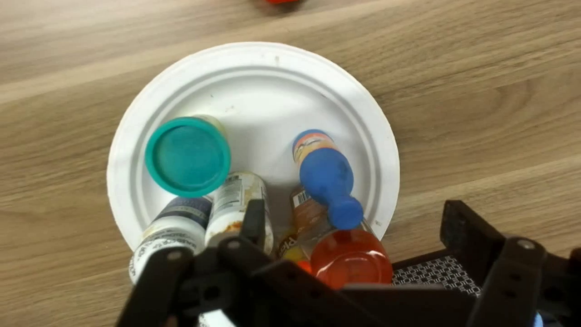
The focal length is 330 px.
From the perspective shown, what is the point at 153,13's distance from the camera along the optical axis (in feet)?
0.74

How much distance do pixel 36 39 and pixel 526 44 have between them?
0.35 metres

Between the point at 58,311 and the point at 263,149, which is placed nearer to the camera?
the point at 263,149

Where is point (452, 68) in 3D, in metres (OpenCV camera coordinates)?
(0.123, -0.074, 0.256)

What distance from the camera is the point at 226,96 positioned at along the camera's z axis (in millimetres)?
247

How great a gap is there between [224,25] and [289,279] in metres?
0.20

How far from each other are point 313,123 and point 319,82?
3.7cm

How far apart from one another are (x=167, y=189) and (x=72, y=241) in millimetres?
134

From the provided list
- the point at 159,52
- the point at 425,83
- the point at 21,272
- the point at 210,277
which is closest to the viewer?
the point at 210,277

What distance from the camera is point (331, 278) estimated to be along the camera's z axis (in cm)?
17.7

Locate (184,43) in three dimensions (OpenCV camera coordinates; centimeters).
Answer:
(-7.6, -8.5, 23.3)

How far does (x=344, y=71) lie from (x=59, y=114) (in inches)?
8.18

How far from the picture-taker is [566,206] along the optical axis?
30.9 cm

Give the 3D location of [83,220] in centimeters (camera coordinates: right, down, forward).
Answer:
(-17.0, 4.4, 27.1)

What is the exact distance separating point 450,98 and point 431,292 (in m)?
0.21

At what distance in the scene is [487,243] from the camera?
12.5cm

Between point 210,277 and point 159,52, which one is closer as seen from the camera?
point 210,277

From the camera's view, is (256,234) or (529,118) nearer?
(256,234)

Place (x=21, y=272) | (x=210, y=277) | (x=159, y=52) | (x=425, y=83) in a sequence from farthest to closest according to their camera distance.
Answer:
(x=21, y=272) → (x=425, y=83) → (x=159, y=52) → (x=210, y=277)

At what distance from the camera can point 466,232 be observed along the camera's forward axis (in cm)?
13.8

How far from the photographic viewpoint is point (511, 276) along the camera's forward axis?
9.2cm

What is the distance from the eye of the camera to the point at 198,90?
0.23m

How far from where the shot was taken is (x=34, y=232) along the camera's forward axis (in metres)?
0.27
